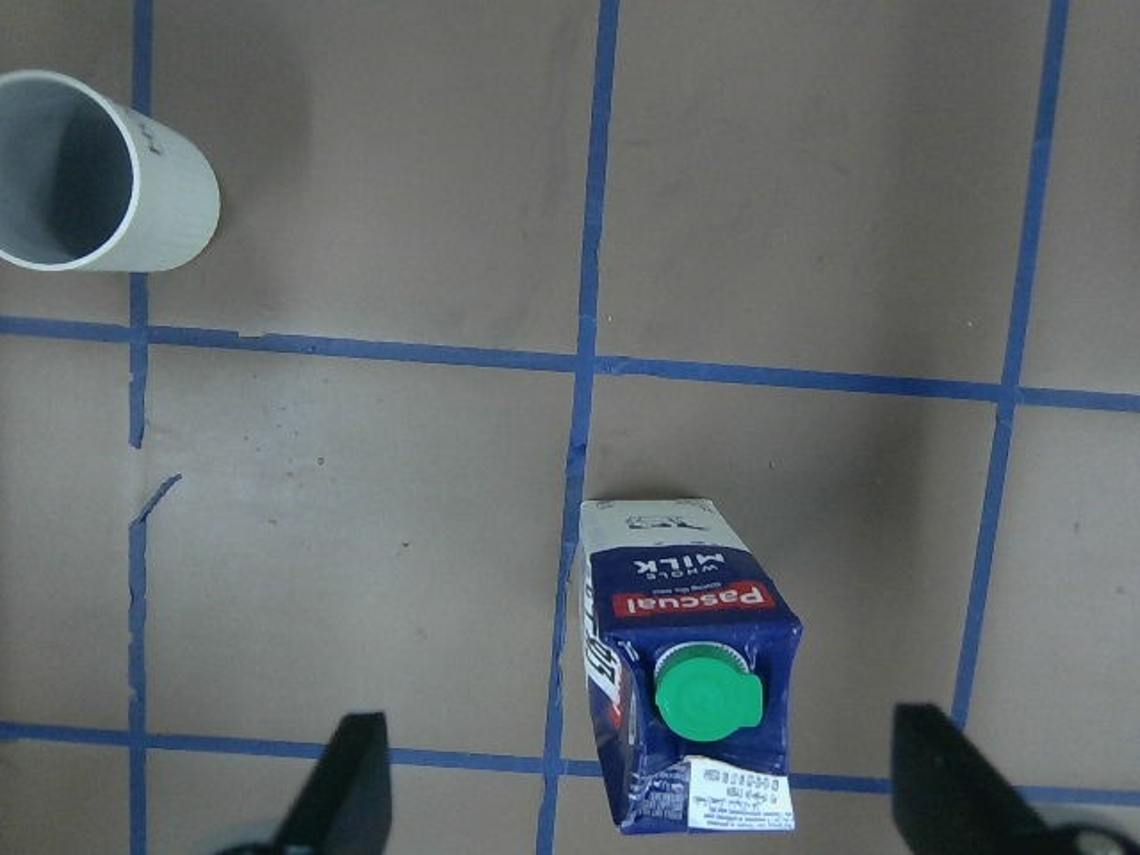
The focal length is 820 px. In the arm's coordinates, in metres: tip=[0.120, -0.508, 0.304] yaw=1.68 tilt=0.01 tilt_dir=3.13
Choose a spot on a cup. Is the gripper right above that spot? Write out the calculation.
Cup: pixel (104, 191)
Spot straight below the gripper: (596, 484)
Offset right in the image ≈ -0.261 m
Offset up in the image ≈ 0.164 m
Image right, in the arm's axes = (cos(yaw), sin(yaw)) = (cos(1.68), sin(1.68)) = (-0.109, 0.994)
Image up, in the arm's axes = (-sin(yaw), cos(yaw)) = (-0.994, -0.109)
Move = offset right × image right + offset up × image up = -0.261 × (-0.109, 0.994) + 0.164 × (-0.994, -0.109) = (-0.135, -0.277) m
Target = tip + move = (0.120, -0.508) + (-0.135, -0.277) = (-0.015, -0.785) m
Distance to move = √((-0.135)² + (-0.277)²) = 0.308 m
Lined up (within 0.02 m)? 0.308 ≥ 0.02, so no
